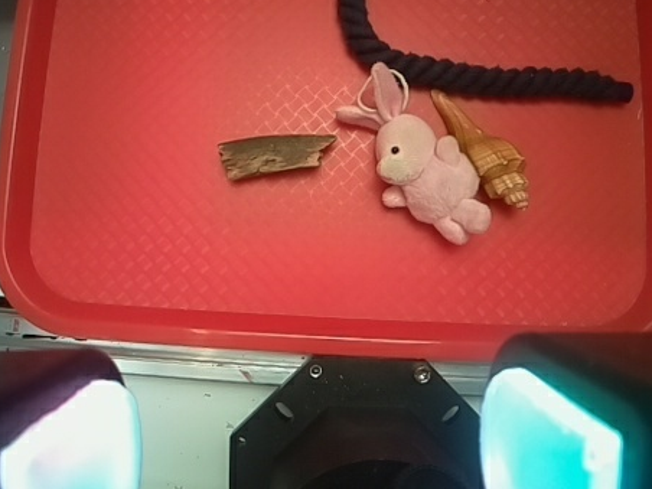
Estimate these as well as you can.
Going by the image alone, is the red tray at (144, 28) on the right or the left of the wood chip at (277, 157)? Left
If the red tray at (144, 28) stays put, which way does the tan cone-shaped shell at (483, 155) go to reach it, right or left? Left
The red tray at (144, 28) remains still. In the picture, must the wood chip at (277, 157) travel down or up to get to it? Up
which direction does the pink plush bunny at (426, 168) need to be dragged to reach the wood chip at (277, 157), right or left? Left
